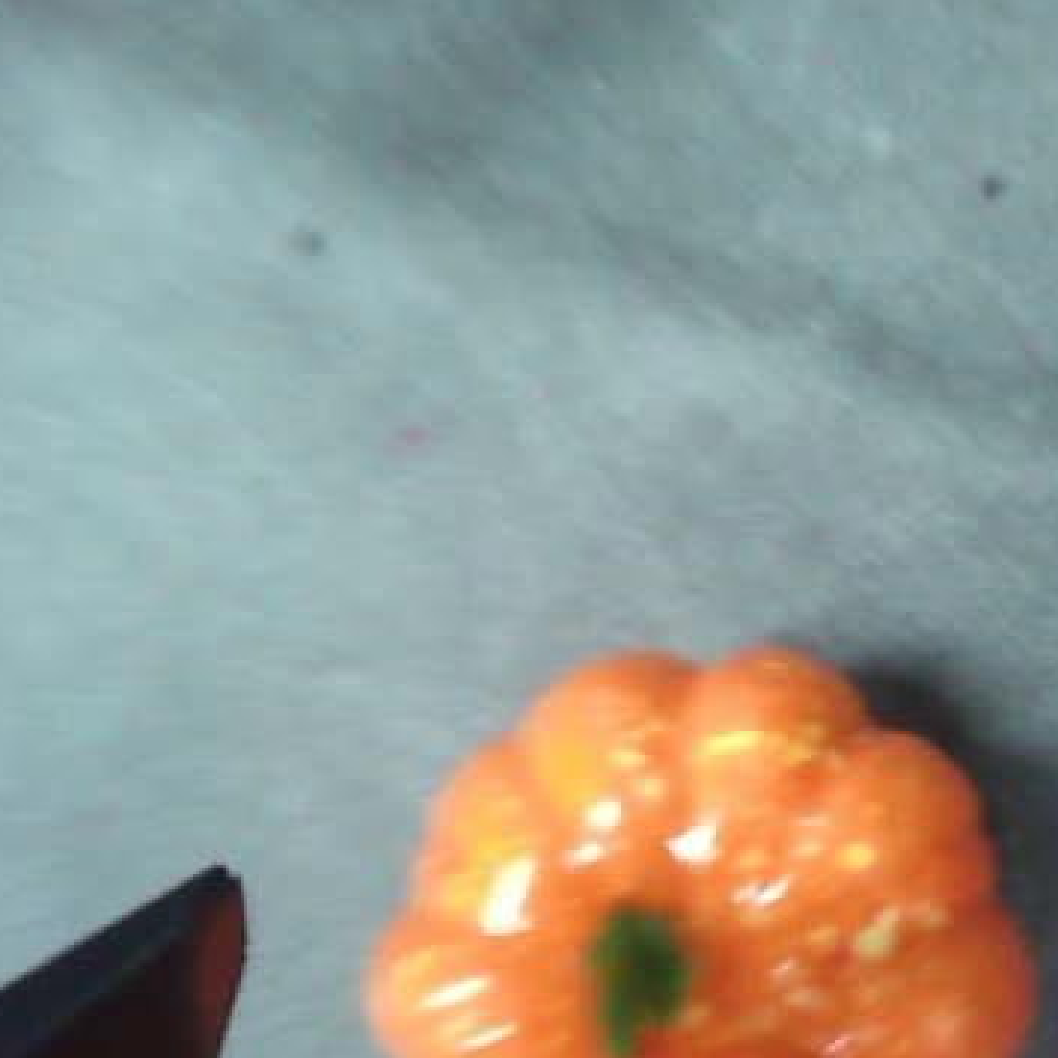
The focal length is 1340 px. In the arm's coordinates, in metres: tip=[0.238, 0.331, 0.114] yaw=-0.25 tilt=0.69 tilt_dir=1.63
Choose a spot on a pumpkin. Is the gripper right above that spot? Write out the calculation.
Pumpkin: at (702, 970)
Spot straight below the gripper: (743, 920)
Offset right in the image ≈ -0.005 m
Offset up in the image ≈ -0.005 m
Image right, in the arm's axes = (cos(yaw), sin(yaw)) = (cos(-0.25), sin(-0.25)) = (0.969, -0.247)
Image up, in the arm's axes = (-sin(yaw), cos(yaw)) = (0.247, 0.969)
Move = offset right · image right + offset up · image up = -0.005 · (0.969, -0.247) + (-0.005) · (0.247, 0.969) = (-0.006, -0.004) m
New position = tip + move = (0.238, 0.331) + (-0.006, -0.004) = (0.232, 0.327) m
Length of the move = √((-0.006)² + (-0.004)²) = 0.007 m
Lined up (within 0.02 m)? 0.007 < 0.02, so yes
